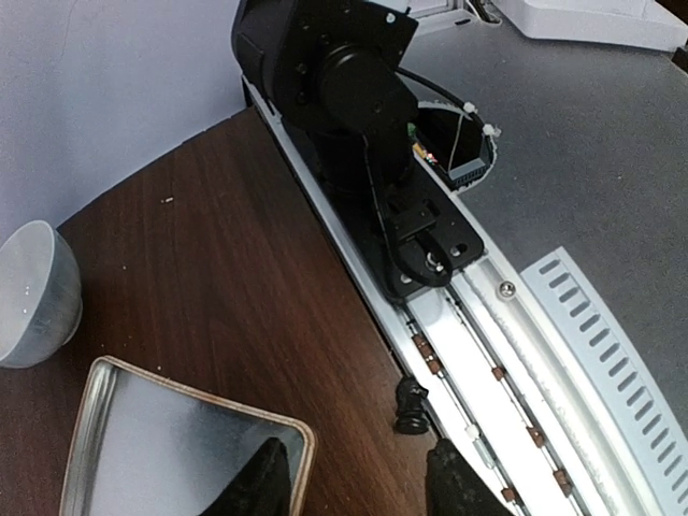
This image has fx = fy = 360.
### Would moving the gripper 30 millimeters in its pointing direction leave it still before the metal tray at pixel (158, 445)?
Yes.

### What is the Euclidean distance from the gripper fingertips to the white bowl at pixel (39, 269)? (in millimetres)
307 millimeters.

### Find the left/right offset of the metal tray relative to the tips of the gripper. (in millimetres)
127 millimeters left.

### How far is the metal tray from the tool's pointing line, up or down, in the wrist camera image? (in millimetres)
96 millimeters down.

